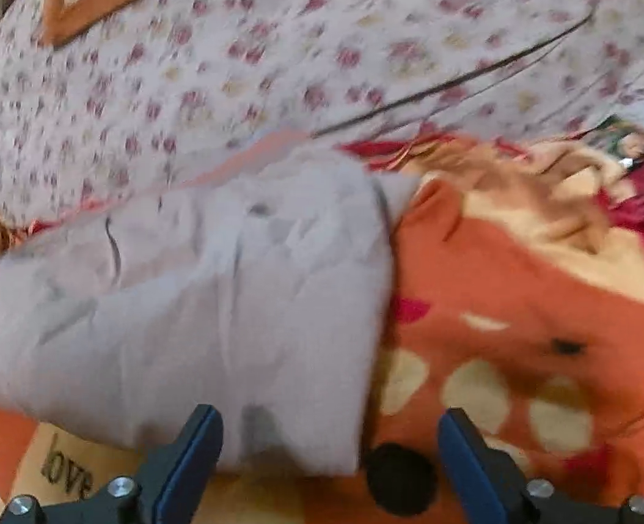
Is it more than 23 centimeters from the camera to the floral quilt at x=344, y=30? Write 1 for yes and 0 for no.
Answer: 1
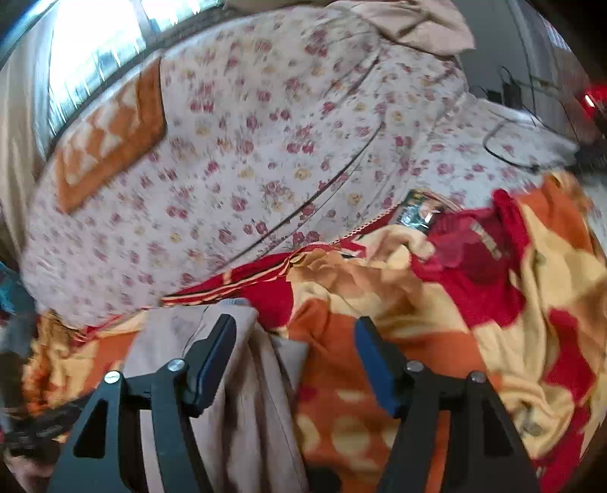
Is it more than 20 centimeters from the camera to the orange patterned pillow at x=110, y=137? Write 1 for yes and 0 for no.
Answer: 1
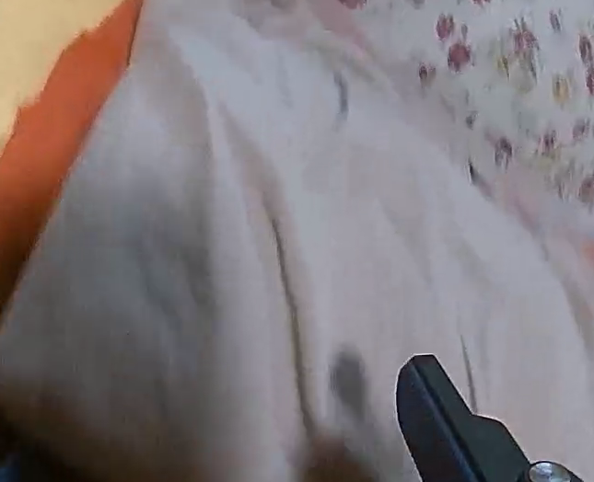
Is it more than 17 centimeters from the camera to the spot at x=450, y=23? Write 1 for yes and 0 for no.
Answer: 1
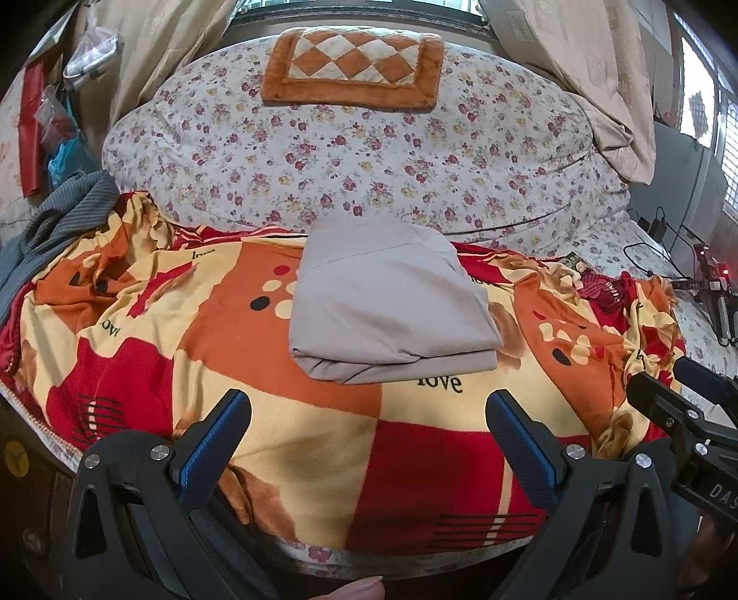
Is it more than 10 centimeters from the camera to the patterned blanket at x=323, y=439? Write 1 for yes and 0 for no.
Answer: 1
